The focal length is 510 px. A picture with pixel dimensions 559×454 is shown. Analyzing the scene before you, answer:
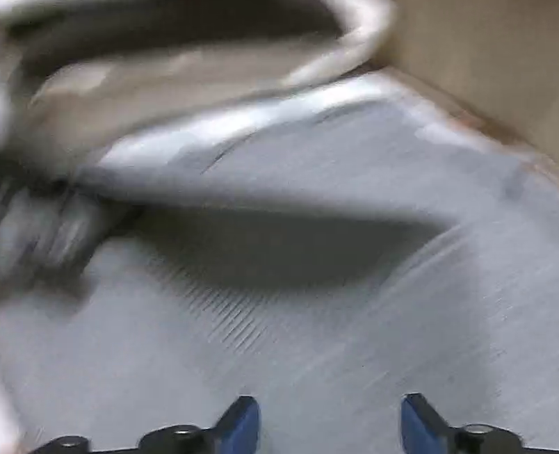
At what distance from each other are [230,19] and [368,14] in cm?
19.3

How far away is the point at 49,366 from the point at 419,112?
1.313 feet

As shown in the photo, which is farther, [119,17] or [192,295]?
[119,17]

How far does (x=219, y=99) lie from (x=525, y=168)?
0.968 feet

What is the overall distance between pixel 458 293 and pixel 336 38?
382mm

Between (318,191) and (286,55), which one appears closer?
(318,191)

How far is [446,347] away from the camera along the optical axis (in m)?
0.25

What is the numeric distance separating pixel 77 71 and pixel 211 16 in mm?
134

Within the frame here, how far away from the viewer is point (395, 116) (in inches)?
18.86

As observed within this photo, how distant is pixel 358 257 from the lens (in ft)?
0.97

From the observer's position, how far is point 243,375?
0.24m

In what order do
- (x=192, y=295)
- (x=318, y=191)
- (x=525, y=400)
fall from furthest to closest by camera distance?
(x=318, y=191) → (x=192, y=295) → (x=525, y=400)

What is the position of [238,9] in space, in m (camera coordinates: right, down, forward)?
(-0.042, -0.209, 0.464)

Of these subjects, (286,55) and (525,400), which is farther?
(286,55)

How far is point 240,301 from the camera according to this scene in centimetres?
28.1

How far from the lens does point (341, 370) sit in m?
0.24

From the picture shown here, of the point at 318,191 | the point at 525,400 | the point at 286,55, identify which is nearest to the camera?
the point at 525,400

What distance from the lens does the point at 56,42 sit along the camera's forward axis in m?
0.37

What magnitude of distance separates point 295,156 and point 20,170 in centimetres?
22.8

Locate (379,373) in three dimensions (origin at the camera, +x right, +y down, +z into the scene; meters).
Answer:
(0.048, 0.071, 0.242)

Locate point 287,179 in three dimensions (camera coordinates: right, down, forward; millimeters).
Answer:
(6, -36, 387)

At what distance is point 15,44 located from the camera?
0.35 m

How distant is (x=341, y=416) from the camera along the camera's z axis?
225mm
